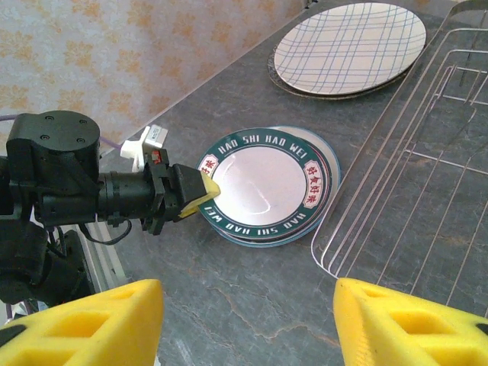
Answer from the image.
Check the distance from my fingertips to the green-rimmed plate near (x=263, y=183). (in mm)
Approx. 327 mm.
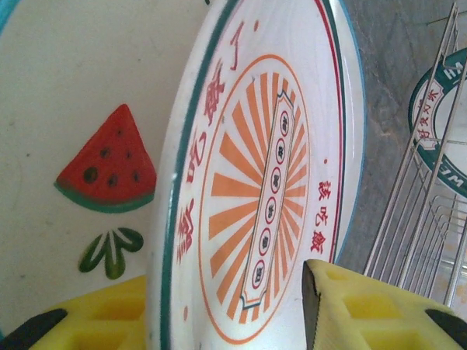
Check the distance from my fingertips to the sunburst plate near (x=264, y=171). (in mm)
Approx. 46 mm.
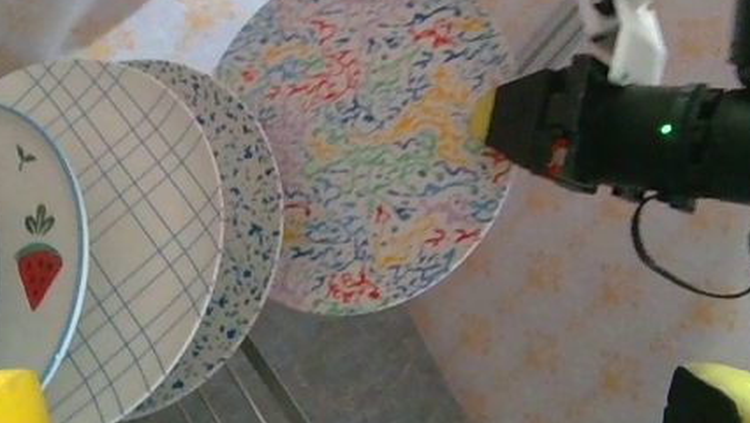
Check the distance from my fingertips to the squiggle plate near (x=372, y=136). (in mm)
Approx. 387 mm.
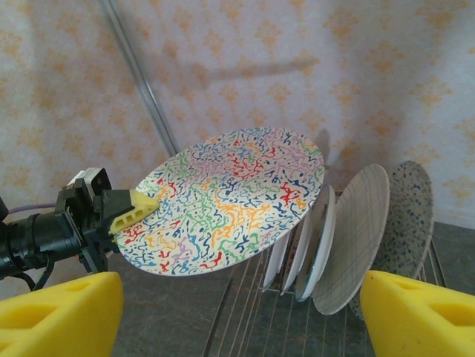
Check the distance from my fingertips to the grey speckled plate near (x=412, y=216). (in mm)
Approx. 384 mm.
